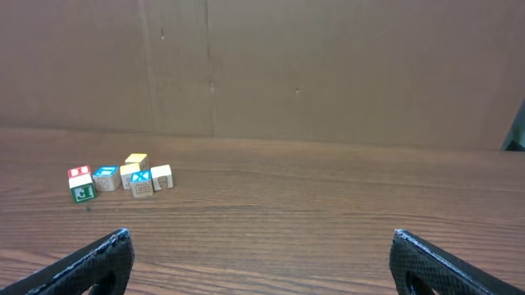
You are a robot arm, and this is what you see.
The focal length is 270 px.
The gripper's remaining advance to be level with the dog block located at x=161, y=171 is 31.1cm.
The gripper's remaining advance to be level with the pale block located at x=107, y=176 is 29.4cm.
Relative to the jaws, the side-to-side position of the pale block located at x=107, y=176 is 24.9cm to the left.
The off-center distance of the dog block located at x=161, y=171 from the gripper centerline is 16.7cm to the left.
